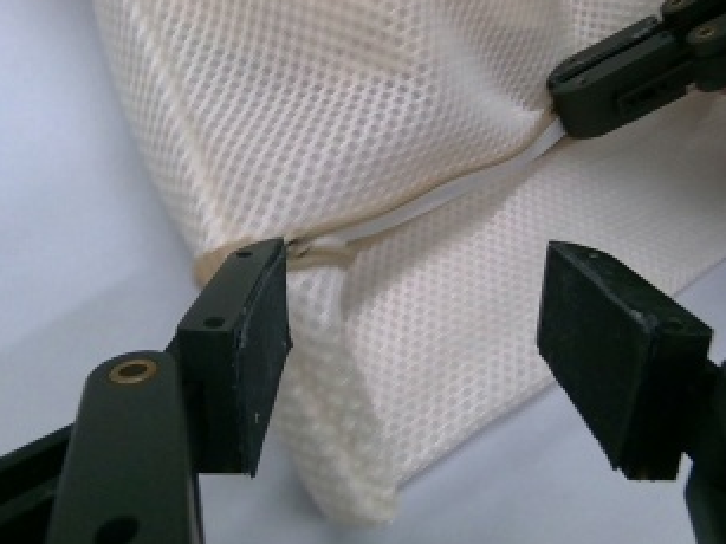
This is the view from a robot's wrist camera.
Operator: What's the distance between pixel <649, 69> and pixel <50, 204> (mm)?
Robot: ~199 millimeters
Operator: What's the distance between pixel <159, 348> and pixel <618, 67> (mm)?
Robot: ~172 millimeters
Operator: What's the distance between pixel <462, 31> and pixel <294, 185> (mm)?
Robot: ~87 millimeters
